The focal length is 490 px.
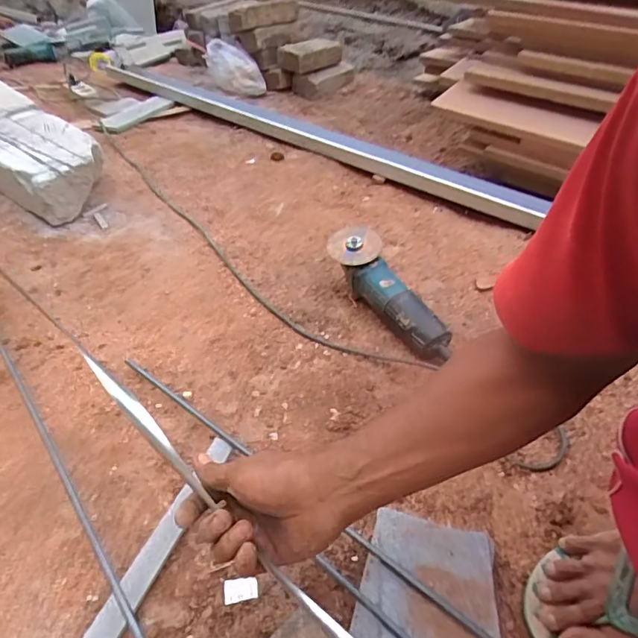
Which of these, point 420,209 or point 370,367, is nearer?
point 370,367

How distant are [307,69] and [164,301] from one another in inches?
41.81

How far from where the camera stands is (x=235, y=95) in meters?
1.45

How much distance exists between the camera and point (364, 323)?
80.8cm

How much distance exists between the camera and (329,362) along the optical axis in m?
0.73

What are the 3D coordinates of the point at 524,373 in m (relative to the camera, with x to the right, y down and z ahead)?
(0.167, 0.045, 0.399)

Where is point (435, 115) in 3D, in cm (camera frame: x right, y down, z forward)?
(34.4, -60.0, 144.9)

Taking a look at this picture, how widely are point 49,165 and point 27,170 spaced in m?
0.04

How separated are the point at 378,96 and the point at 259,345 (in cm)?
111.7

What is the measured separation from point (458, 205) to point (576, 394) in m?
0.73

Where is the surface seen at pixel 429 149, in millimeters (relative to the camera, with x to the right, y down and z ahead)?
(295, -452, 1309)

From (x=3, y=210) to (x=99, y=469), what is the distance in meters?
0.71

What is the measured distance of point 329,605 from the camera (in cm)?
49.6

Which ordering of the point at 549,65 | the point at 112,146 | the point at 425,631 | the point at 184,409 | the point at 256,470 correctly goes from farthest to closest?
the point at 112,146 > the point at 549,65 > the point at 184,409 > the point at 425,631 > the point at 256,470

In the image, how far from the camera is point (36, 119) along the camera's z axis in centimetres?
108.7

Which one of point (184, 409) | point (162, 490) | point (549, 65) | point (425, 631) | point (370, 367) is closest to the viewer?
point (425, 631)

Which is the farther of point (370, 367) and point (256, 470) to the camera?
point (370, 367)

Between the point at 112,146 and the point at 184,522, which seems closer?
the point at 184,522

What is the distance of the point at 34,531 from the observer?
21.02 inches

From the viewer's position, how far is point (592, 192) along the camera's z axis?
11.22 inches

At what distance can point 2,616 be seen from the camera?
0.48 meters

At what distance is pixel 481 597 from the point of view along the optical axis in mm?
478

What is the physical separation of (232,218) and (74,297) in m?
0.35
